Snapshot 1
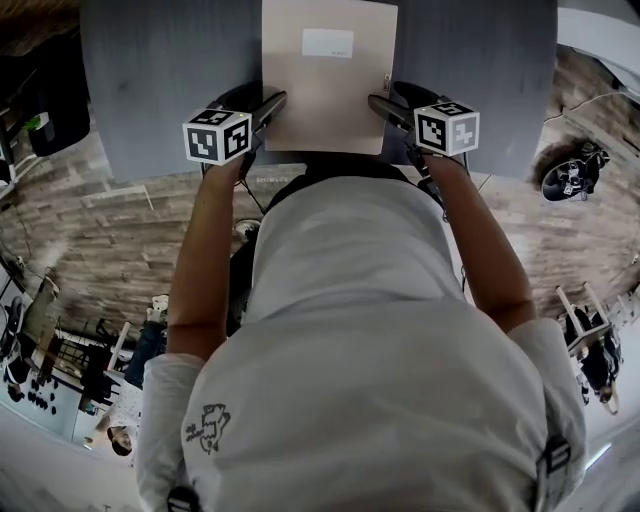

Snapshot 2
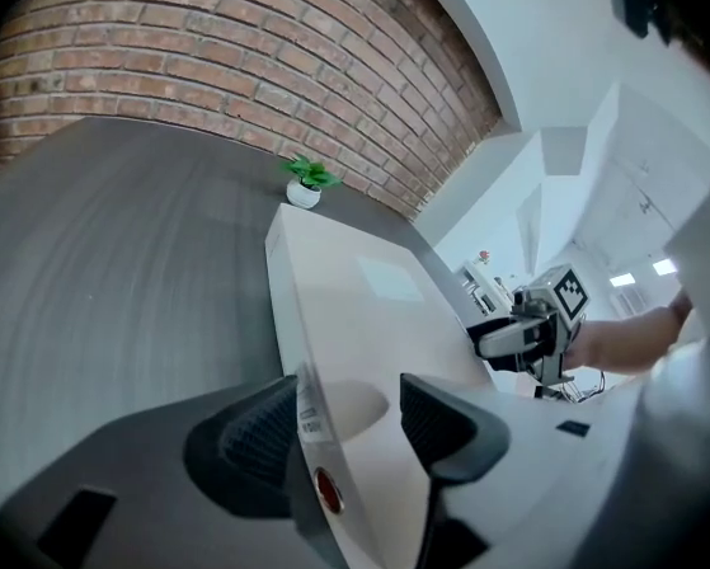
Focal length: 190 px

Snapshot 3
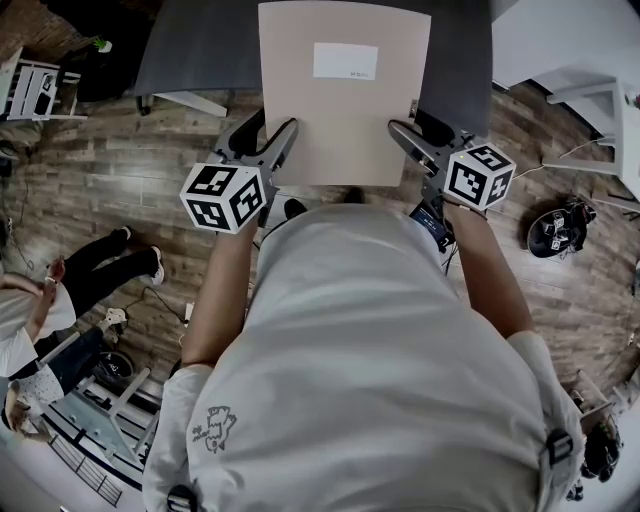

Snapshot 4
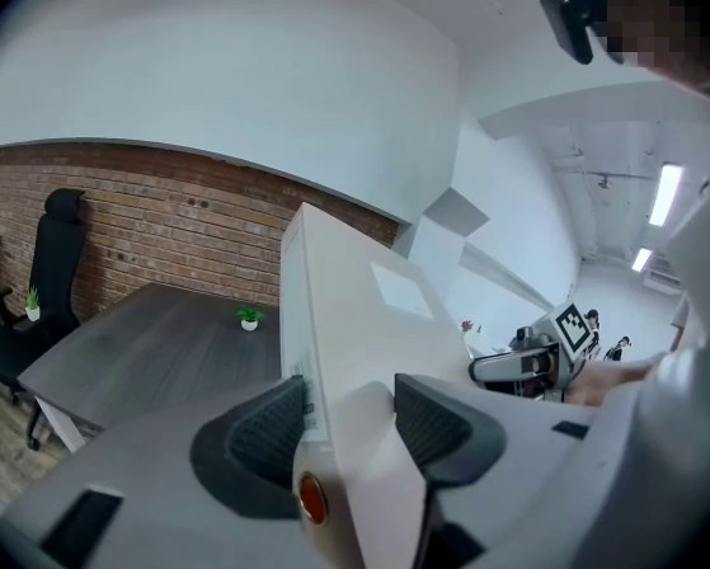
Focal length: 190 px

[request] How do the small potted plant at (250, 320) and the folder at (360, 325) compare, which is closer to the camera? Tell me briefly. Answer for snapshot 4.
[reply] the folder
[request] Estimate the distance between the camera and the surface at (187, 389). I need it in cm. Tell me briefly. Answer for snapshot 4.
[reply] Roughly 33.8 cm from the viewpoint.
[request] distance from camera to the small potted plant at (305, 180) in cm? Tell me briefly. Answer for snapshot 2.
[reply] It's 28.6 cm away.
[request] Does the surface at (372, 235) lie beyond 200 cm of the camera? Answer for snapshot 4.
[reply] No
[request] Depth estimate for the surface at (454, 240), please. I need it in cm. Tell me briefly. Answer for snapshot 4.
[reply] 111.1 cm.
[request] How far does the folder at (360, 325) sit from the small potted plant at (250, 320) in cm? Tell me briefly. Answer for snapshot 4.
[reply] 71.0 cm or so.
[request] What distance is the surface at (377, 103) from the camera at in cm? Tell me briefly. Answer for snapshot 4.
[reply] Roughly 77.6 cm.
